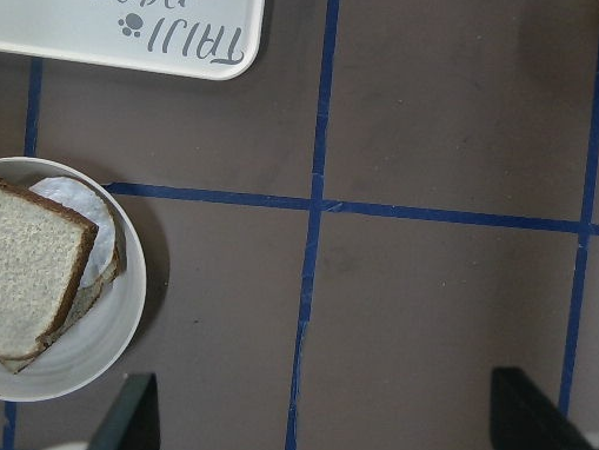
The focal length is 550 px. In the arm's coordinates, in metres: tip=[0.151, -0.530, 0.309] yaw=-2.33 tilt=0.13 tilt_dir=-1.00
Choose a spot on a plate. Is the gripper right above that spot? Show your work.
Plate: pixel (95, 341)
Going straight down, the gripper lands at: (284, 259)
Offset right in the image: about -0.162 m
Offset up in the image: about -0.065 m
Image right, in the arm's axes = (cos(yaw), sin(yaw)) = (cos(-2.33), sin(-2.33)) = (-0.688, -0.725)
Image up, in the arm's axes = (-sin(yaw), cos(yaw)) = (0.725, -0.688)
Move = offset right * image right + offset up * image up = -0.162 * (-0.688, -0.725) + (-0.065) * (0.725, -0.688) = (0.064, 0.162) m
New position = tip + move = (0.151, -0.530) + (0.064, 0.162) = (0.215, -0.368) m
Distance to move = sqrt(0.064^2 + 0.162^2) = 0.174 m
Lined up (within 0.02 m)? 0.174 >= 0.02, so no
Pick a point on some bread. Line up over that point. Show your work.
Bread: pixel (20, 250)
Going straight down, the gripper lands at: (284, 259)
Offset right in the image: about -0.205 m
Offset up in the image: about 0.016 m
Image right, in the arm's axes = (cos(yaw), sin(yaw)) = (cos(-2.33), sin(-2.33)) = (-0.688, -0.725)
Image up, in the arm's axes = (-sin(yaw), cos(yaw)) = (0.725, -0.688)
Move = offset right * image right + offset up * image up = -0.205 * (-0.688, -0.725) + 0.016 * (0.725, -0.688) = (0.153, 0.138) m
New position = tip + move = (0.151, -0.530) + (0.153, 0.138) = (0.304, -0.392) m
Distance to move = sqrt(0.153^2 + 0.138^2) = 0.206 m
Lined up before moving (within 0.02 m)? 0.206 >= 0.02, so no
